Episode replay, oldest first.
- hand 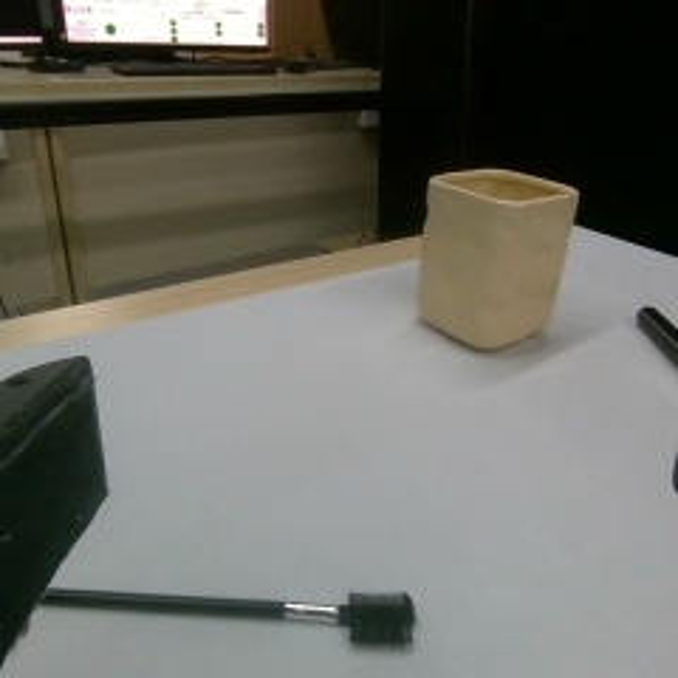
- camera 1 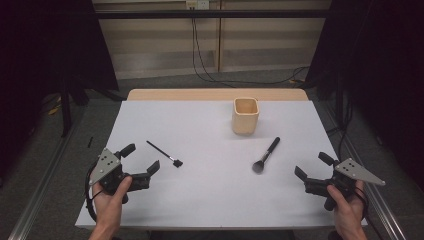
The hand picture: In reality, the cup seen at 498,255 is 3.8 inches wide.
